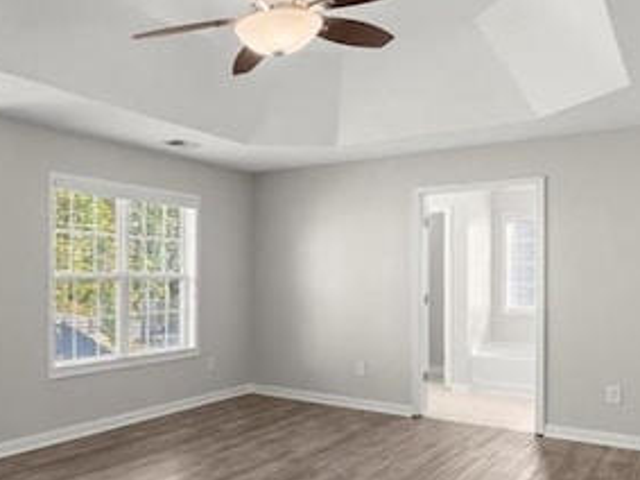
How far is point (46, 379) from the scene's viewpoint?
451 cm

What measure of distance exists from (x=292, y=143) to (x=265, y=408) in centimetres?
252

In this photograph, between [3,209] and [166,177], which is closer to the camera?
[3,209]

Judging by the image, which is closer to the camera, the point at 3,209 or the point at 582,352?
the point at 3,209

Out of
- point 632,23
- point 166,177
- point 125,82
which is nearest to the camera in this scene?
point 632,23

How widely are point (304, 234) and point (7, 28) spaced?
13.3 ft

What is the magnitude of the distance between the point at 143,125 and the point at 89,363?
1.98 m

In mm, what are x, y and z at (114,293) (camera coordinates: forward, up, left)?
(5389, -462, 1806)

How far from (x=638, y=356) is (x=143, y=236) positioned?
13.2 ft

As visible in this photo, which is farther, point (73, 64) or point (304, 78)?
point (304, 78)

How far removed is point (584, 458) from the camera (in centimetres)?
502

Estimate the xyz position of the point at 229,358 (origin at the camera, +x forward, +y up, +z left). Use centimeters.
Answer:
(670, -125, 97)

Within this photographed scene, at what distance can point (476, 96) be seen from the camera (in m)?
5.15

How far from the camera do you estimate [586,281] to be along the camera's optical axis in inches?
223

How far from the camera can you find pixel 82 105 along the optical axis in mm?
4062

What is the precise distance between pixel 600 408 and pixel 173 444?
330 centimetres

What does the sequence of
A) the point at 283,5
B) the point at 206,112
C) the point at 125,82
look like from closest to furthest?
the point at 283,5, the point at 125,82, the point at 206,112

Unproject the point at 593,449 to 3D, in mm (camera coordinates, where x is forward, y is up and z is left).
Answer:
(5309, -1569, -1938)

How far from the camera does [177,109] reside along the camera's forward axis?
4591mm

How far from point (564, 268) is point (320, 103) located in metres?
2.35

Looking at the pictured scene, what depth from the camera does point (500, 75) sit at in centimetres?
495

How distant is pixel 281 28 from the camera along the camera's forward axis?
2755 millimetres

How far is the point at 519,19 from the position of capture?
436 cm
